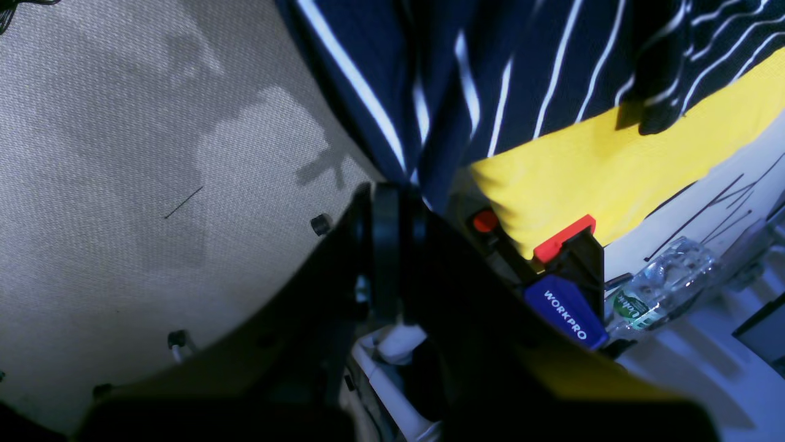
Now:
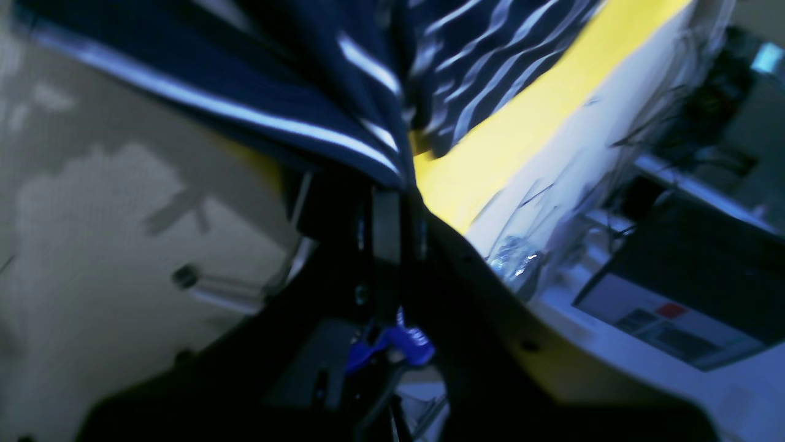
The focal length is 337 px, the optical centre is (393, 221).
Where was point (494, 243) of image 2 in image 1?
[663, 243]
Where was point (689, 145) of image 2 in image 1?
out of view
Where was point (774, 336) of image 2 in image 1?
out of view
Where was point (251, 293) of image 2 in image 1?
hidden
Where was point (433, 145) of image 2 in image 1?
[655, 117]
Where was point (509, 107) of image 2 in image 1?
[753, 74]
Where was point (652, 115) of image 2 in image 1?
out of view
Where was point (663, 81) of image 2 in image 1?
out of view
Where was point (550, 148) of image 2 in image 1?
[778, 135]
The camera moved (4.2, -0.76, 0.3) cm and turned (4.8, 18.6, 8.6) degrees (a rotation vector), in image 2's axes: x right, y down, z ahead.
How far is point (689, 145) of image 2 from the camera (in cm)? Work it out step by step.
Match in image 1: out of view, so can't triangulate
Depth ≈ 103.5 cm
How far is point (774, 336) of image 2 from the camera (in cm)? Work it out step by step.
Match in image 1: out of view, so can't triangulate
Depth ≈ 76.2 cm
